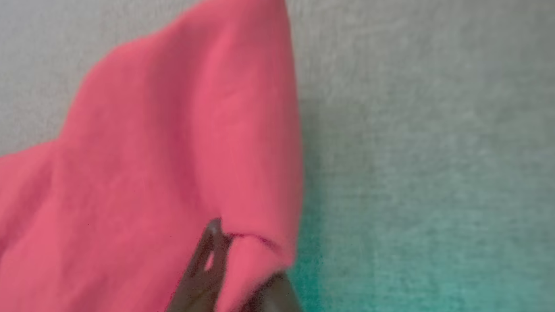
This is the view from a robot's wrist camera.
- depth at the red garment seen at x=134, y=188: 99 mm
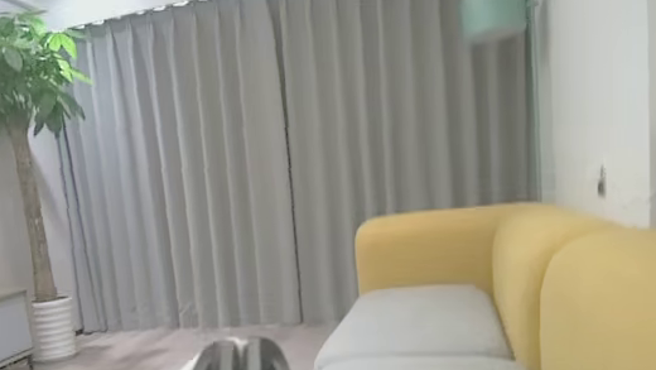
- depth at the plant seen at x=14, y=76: 3399 mm
